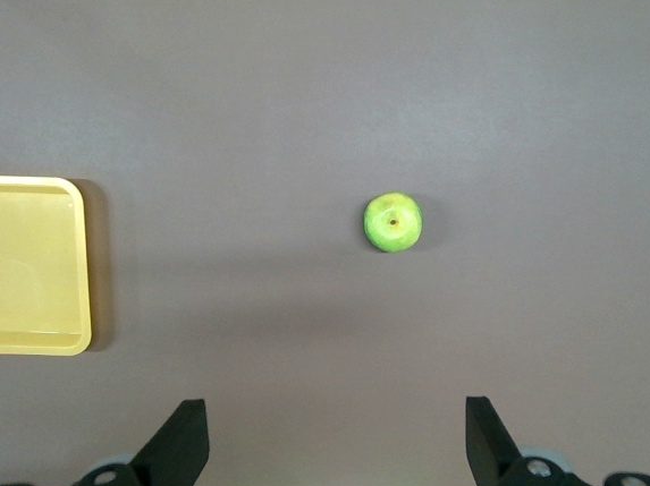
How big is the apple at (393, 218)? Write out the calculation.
Actual size ≈ 7.8 cm
Opposite edges: (393, 193), (393, 252)
Size in pixels = 252 − 193 = 59 px
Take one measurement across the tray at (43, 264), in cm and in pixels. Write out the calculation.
Actual size ≈ 26.2 cm
Opposite edges: (45, 178), (45, 354)
Size in pixels = 354 − 178 = 176 px
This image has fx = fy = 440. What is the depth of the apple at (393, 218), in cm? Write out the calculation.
Depth = focal length × actual size / size in pixels = 440 × 7.8 / 59 = 58.2 cm
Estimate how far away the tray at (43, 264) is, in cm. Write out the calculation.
Depth = focal length × actual size / size in pixels = 440 × 26.2 / 176 = 65.5 cm
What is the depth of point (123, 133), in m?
0.630
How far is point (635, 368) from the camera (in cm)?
66.4
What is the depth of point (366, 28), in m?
0.602
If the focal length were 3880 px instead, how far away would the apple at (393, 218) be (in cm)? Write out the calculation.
Depth = focal length × actual size / size in pixels = 3880 × 7.8 / 59 = 512.9 cm
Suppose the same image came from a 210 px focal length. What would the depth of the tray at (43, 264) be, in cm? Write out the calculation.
Depth = focal length × actual size / size in pixels = 210 × 26.2 / 176 = 31.3 cm
